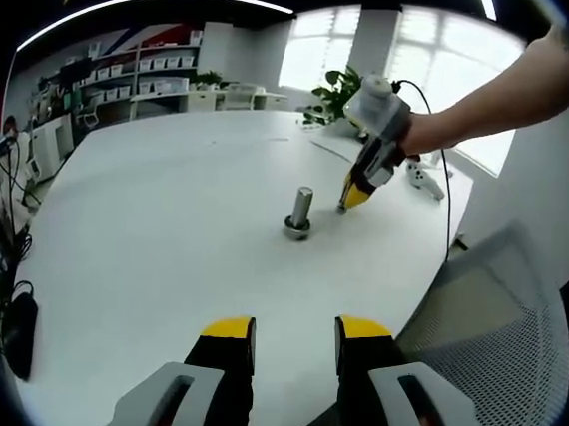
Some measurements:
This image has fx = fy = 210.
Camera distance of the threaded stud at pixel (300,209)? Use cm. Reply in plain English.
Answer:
It's 26.0 cm away.
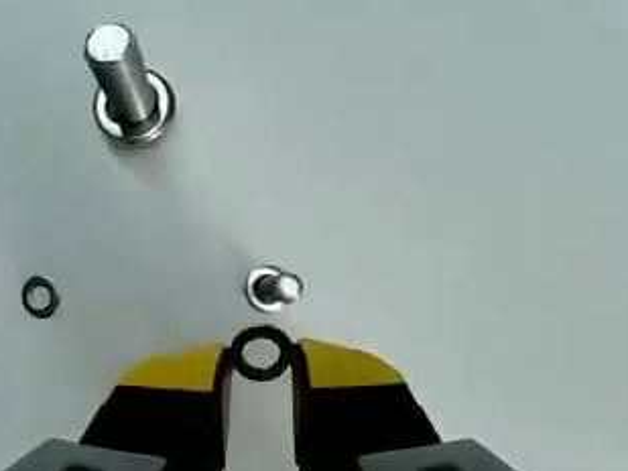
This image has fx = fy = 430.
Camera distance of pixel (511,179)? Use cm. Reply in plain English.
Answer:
It's 22.7 cm away.
